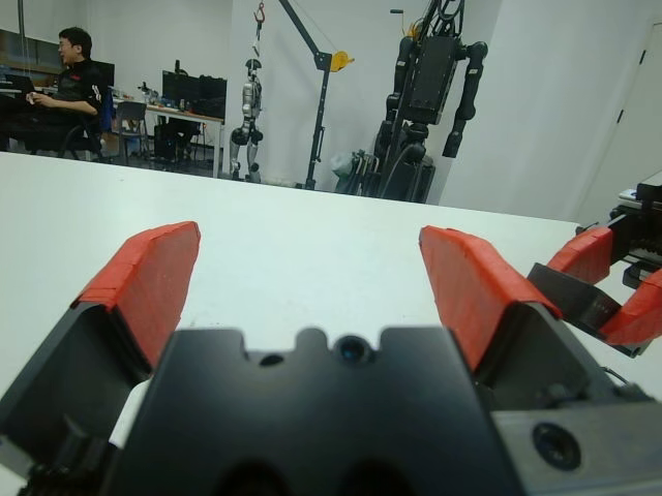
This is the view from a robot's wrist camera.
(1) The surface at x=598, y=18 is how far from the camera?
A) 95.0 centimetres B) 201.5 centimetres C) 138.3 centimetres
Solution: B
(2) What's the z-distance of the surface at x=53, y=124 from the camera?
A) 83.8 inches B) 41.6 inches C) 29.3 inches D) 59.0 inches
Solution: A
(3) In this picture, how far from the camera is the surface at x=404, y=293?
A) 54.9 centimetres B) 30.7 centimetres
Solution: B
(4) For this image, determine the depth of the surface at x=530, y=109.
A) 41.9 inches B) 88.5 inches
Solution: B
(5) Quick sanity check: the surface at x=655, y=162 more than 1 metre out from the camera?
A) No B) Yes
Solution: B
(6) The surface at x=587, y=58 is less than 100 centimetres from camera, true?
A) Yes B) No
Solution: B
